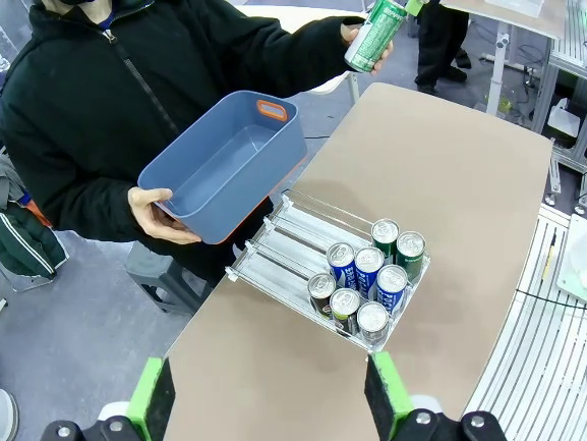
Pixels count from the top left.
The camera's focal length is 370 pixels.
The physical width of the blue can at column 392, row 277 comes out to 45 millimetres.
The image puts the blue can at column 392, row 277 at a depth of 592 millimetres.
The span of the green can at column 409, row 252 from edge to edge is 48 millimetres.
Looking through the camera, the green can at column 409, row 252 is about 606 millimetres away.
